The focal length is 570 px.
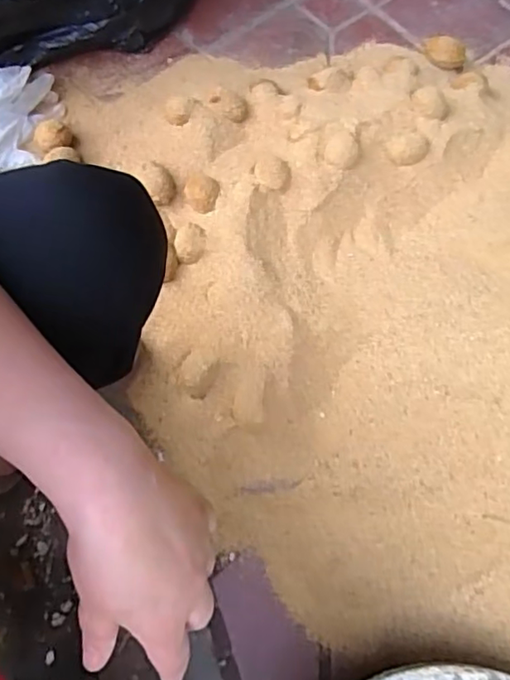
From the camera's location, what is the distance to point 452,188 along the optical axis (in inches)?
33.56

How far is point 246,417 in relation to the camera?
710 mm

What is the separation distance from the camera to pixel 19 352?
286mm

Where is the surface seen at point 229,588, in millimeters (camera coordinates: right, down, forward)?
(-34, 265, 691)

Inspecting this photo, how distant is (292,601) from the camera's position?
2.274 ft

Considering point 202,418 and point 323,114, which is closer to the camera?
point 202,418

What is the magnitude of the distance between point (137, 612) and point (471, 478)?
456 millimetres

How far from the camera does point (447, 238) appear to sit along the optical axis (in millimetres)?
818

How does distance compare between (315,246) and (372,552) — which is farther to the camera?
(315,246)

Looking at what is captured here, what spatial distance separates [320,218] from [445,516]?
0.392 meters

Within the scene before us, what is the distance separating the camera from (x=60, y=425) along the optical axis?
0.275 metres

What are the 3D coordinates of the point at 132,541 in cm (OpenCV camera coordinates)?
(-6.1, 9.3, 29.0)

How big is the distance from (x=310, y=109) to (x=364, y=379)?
395mm

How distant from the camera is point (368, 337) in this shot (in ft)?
2.457

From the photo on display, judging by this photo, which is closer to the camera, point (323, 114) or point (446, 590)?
point (446, 590)

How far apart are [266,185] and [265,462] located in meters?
0.361

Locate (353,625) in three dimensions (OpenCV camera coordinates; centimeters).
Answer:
(9.8, 29.2, 68.5)

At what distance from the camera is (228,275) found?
2.477ft

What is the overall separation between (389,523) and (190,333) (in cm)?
30.9

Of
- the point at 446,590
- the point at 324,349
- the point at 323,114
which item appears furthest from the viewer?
the point at 323,114

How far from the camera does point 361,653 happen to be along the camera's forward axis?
688mm

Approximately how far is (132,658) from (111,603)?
41.8cm

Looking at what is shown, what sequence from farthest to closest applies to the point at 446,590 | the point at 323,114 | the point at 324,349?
the point at 323,114, the point at 324,349, the point at 446,590
